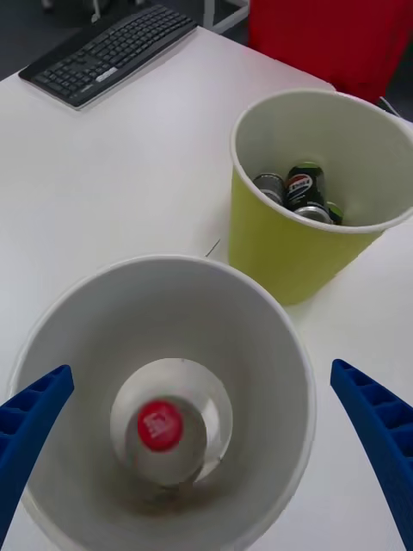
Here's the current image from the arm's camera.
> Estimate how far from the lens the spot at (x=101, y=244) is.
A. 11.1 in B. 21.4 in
B. 21.4 in
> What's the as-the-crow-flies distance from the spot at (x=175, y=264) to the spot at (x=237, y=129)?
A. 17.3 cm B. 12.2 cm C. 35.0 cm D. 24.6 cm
A. 17.3 cm
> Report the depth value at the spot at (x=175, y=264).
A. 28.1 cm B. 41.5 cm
A. 28.1 cm
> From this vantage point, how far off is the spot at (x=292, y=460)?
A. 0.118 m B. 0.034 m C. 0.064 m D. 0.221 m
D. 0.221 m
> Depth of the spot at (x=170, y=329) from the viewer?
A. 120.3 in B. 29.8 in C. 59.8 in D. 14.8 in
D. 14.8 in
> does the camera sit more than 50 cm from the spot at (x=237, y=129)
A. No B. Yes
A. No
